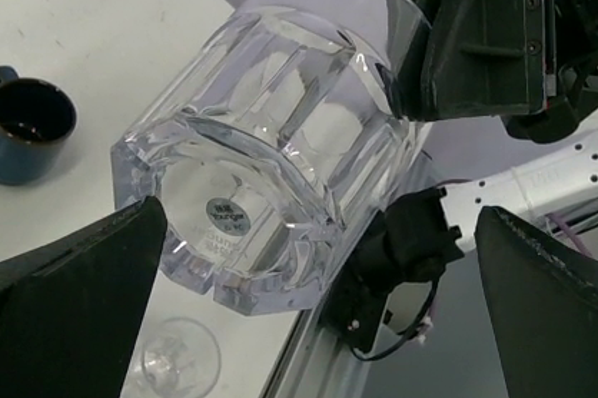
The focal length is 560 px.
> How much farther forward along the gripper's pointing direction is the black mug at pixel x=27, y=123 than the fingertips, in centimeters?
23.6 cm.
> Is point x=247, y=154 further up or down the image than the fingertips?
Up.
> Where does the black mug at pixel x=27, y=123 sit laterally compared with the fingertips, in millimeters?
Left: 265 mm.
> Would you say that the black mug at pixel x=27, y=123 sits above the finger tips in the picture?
Yes.
